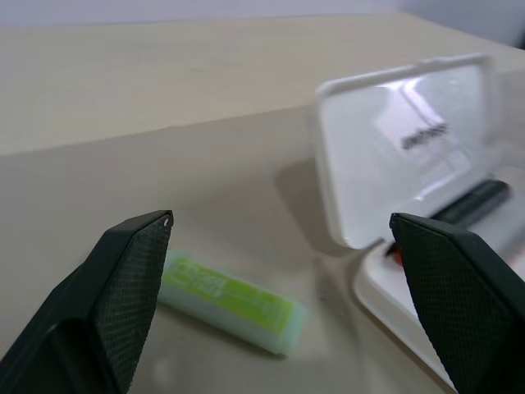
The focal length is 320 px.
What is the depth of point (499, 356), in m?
0.060
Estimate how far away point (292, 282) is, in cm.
13.9
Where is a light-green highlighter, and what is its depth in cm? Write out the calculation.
Position in the image: (234, 305)
Endpoints: (218, 327), (239, 279)
Apparent span = √((239 - 218)² + (327 - 279)²) = 52 px
Actual span ≈ 1.9 cm
Distance = focal length × actual span / apparent span = 320 × 1.9 / 52 = 11.7 cm
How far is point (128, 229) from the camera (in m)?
0.077
